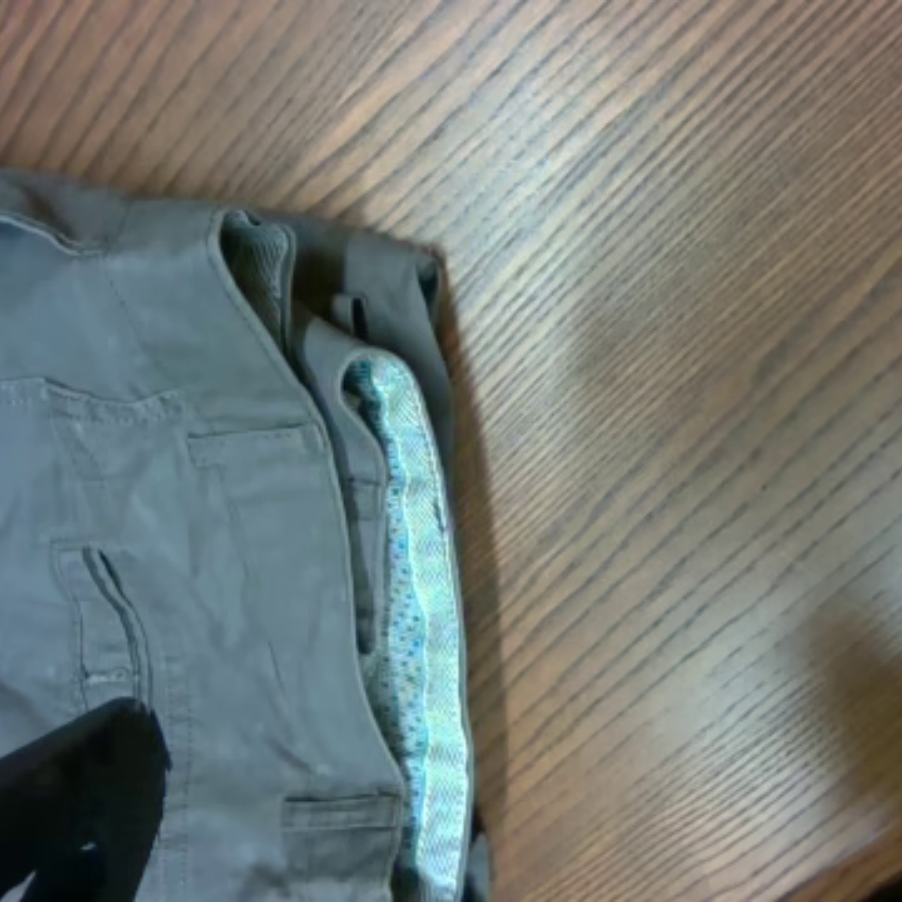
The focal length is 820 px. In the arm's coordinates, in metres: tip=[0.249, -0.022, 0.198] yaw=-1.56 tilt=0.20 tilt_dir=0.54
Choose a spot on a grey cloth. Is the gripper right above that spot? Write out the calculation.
Grey cloth: pixel (78, 462)
Going straight down, the gripper lands at: (602, 398)
Gap right in the picture ≈ -0.194 m
Gap up in the picture ≈ -0.026 m
Picture right, in the arm's axes = (cos(yaw), sin(yaw)) = (cos(-1.56), sin(-1.56)) = (0.011, -1.000)
Picture up, in the arm's axes = (-sin(yaw), cos(yaw)) = (1.000, 0.011)
Move = gap right · picture right + gap up · picture up = -0.194 · (0.011, -1.000) + (-0.026) · (1.000, 0.011) = (-0.028, 0.194) m
Goal = tip + move = (0.249, -0.022) + (-0.028, 0.194) = (0.221, 0.172) m
Length of the move = √((-0.028)² + 0.194²) = 0.196 m
Lined up (within 0.02 m)? 0.196 ≥ 0.02, so no
